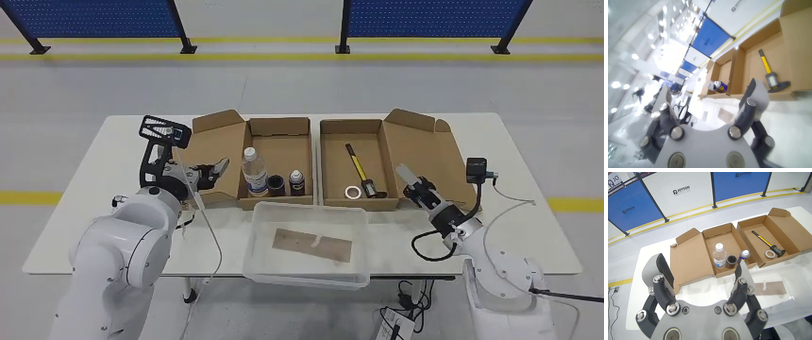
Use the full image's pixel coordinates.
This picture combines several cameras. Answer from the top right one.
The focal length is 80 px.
Operator: Which has the larger distance to the camera, point <759, 112> or the caliper located at <770, 76>?
Robot: caliper located at <770, 76>
Operator: Which has the larger distance to the camera, point <661, 25> or point <627, 42>?
Robot: point <661, 25>
Operator: Which has the larger distance to the camera, point <748, 14> or point <765, 39>?
Robot: point <748, 14>
Operator: Work out how far point <688, 7> is from the camera's viewpoint. Use m. Leave out the unit.
Robot: 3.08
Operator: From the camera, how far is point <712, 45> in m? Leave out the unit.
Robot: 3.02
